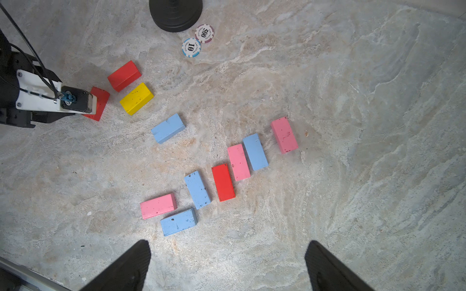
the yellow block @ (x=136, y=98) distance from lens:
12.9 in
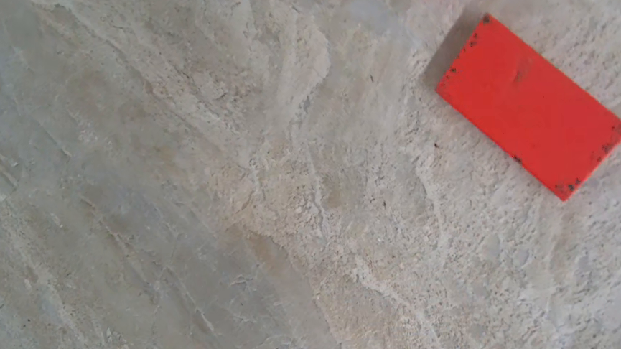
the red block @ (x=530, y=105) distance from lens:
6.4 in
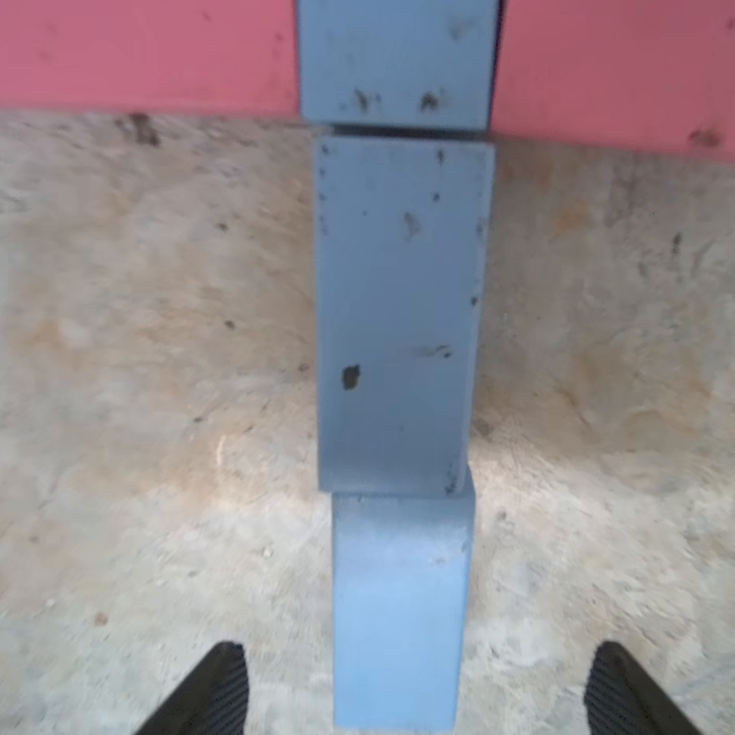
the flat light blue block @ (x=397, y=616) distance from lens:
4.5 in
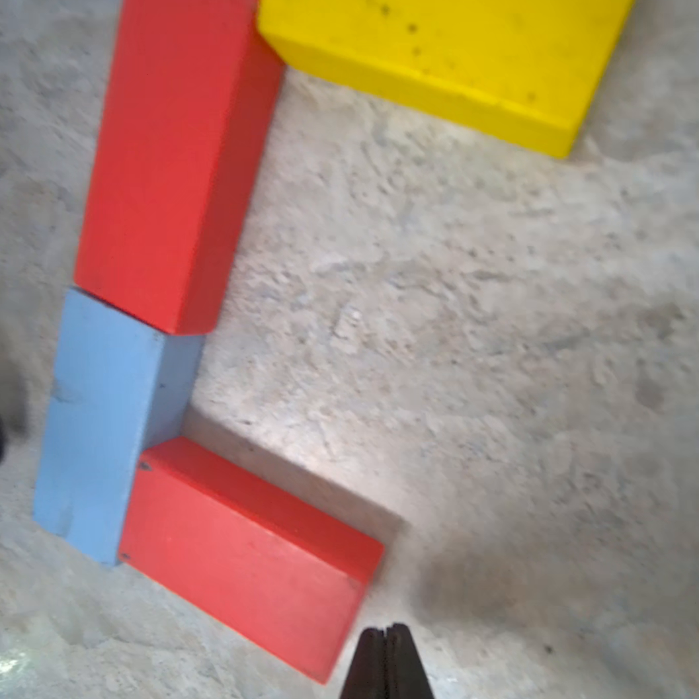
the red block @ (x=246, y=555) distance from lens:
4.0 in
